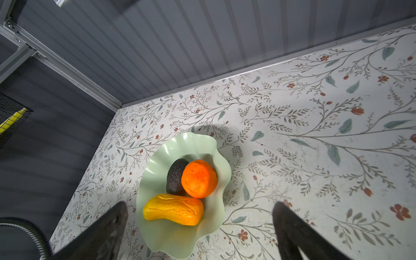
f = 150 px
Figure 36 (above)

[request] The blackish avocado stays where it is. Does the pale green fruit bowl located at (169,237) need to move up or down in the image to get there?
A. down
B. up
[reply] B.
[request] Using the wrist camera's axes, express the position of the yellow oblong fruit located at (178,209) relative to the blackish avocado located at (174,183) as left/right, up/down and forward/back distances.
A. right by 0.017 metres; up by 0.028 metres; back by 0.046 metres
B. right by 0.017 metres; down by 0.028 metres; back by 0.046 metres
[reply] B.
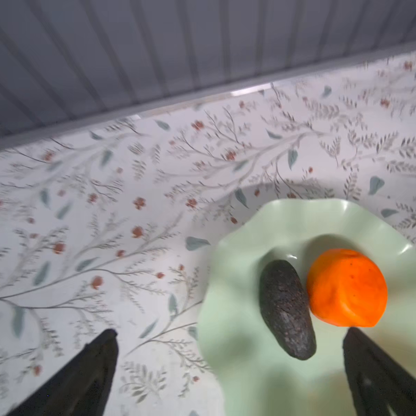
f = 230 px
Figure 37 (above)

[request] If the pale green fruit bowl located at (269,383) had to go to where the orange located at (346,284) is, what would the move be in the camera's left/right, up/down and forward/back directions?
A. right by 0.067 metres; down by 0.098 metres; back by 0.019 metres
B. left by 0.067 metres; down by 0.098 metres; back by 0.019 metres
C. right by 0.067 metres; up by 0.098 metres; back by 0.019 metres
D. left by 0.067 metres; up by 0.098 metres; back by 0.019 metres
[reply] C.
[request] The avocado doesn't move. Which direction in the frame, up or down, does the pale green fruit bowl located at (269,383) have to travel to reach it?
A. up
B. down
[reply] A.
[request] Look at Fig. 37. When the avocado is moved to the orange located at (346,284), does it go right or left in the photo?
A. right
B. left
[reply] A.
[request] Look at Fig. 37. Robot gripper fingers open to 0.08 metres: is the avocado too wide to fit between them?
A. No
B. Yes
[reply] A.
